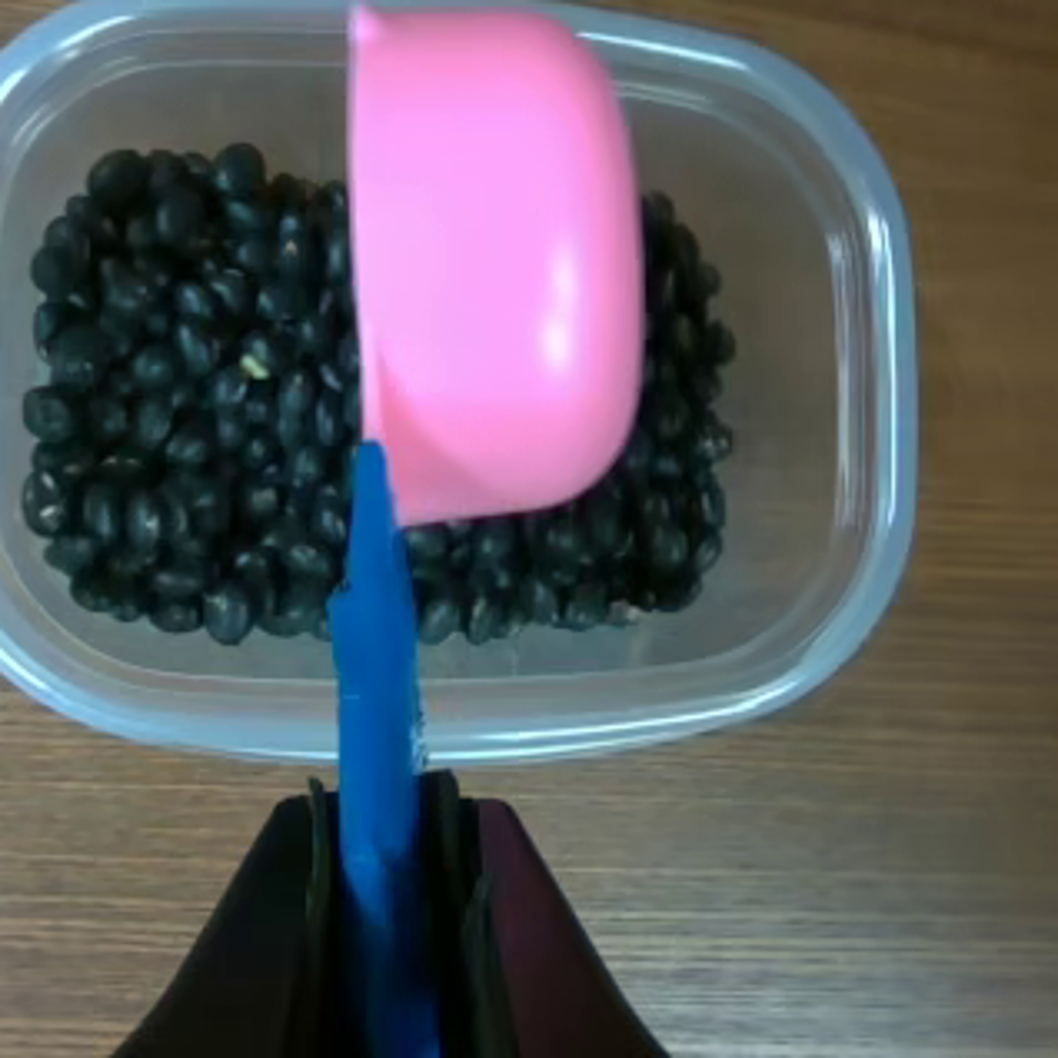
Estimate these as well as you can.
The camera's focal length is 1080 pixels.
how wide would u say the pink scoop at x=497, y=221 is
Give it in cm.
3.4 centimeters
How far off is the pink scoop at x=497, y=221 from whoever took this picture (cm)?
12.5 centimeters
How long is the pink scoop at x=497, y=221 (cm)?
6.2 centimeters
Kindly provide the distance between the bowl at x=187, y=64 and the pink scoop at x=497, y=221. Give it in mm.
73 millimeters
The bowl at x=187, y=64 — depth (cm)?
17.0 centimeters
